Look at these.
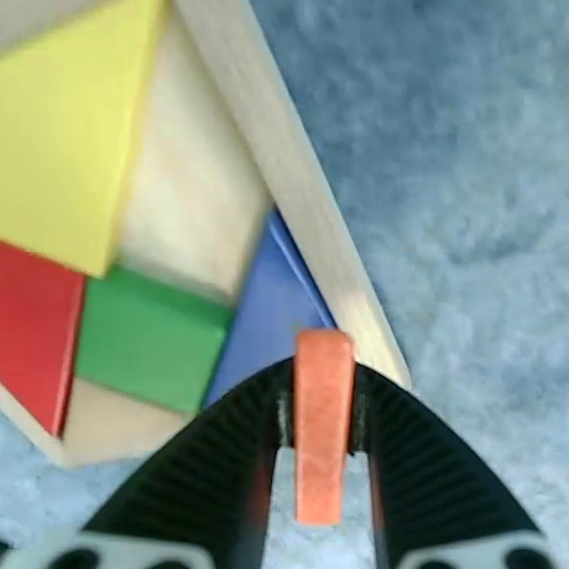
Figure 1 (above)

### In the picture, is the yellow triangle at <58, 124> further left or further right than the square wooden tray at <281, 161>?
left

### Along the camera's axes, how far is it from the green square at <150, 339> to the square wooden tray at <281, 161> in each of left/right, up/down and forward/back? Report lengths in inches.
1.5 right; 1.6 up; 1.1 back

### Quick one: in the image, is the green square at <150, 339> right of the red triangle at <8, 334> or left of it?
right

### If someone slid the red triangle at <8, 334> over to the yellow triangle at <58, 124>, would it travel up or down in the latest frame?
up

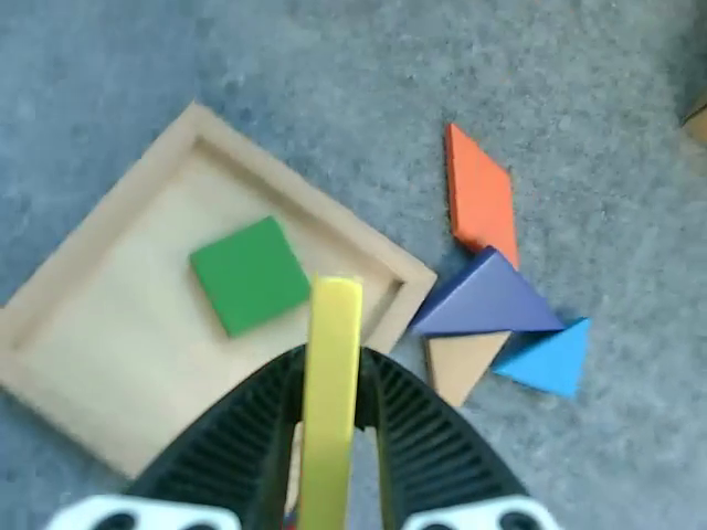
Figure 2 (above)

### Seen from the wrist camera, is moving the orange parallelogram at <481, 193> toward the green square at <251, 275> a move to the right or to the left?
left

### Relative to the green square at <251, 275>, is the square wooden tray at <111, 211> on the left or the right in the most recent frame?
left

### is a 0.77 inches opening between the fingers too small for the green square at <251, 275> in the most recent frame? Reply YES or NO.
YES

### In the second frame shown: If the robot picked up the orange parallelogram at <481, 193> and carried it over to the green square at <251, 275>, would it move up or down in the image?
down

